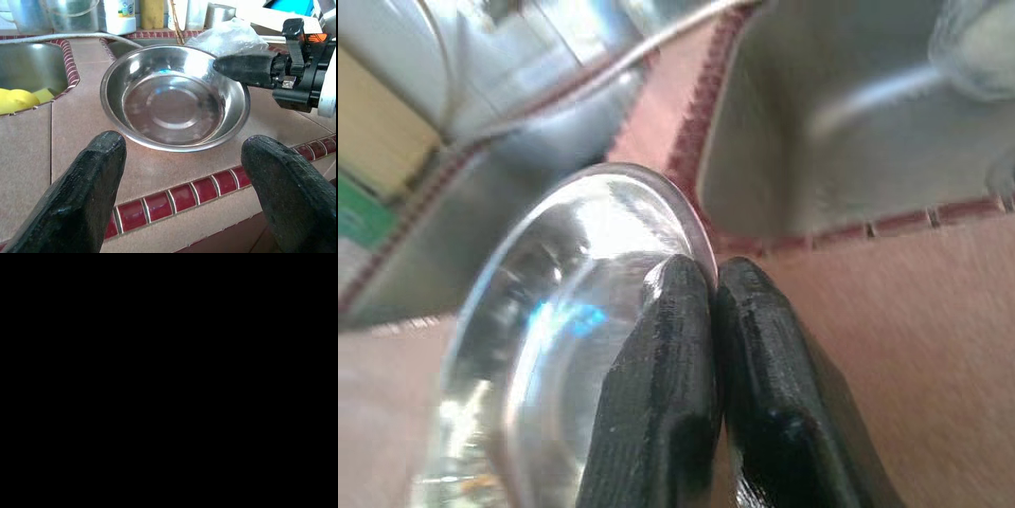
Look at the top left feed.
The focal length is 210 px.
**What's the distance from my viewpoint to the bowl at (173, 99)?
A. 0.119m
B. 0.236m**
B

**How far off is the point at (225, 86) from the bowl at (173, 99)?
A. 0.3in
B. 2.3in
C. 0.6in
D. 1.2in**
B

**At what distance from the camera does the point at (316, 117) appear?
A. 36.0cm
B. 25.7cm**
B

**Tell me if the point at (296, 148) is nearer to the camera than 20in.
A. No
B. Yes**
B

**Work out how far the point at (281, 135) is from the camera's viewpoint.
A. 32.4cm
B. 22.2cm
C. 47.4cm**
B

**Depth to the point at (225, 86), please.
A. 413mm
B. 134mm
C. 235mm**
C

